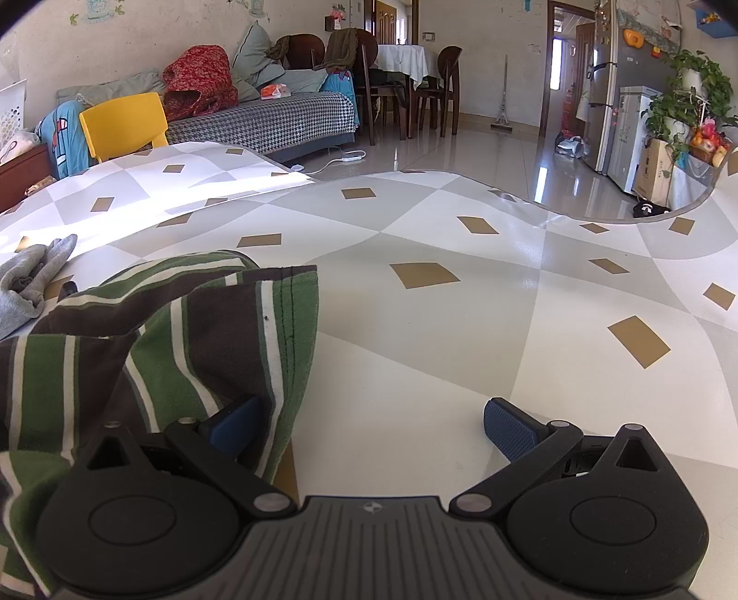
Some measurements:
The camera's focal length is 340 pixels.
More than 70 inches between the camera and point (263,118)? (yes/no) No.
I want to know how far point (343,271) is from point (605,114). roughly 107.5 inches
Work out whether point (605,114) or point (343,271) is the more distant one. Point (605,114) is further away.
Distance of point (277,198) from camera < 30 inches? (yes/no) Yes.
Is point (376,231) further back in the scene than point (434,331)? (yes/no) Yes.
